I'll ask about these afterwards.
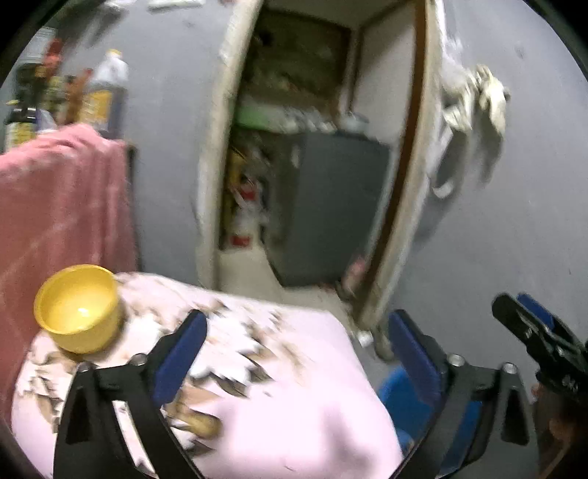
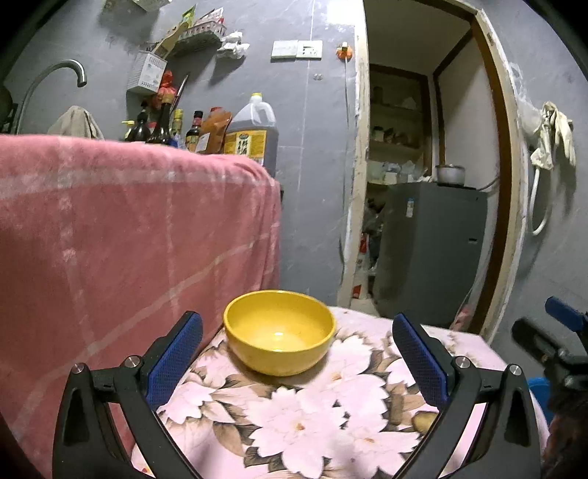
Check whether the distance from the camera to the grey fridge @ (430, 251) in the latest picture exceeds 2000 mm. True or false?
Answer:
False
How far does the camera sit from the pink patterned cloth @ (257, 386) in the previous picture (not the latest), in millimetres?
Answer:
It's 211 mm away.
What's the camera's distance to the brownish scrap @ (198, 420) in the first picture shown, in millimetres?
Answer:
About 161 mm from the camera.
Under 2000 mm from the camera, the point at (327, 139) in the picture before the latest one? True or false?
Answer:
True
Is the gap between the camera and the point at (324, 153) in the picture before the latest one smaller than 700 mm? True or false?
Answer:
False
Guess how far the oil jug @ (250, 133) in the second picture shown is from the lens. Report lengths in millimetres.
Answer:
493 mm or so.
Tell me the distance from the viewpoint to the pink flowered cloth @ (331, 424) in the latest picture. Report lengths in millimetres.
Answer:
Somewhere near 177 mm.
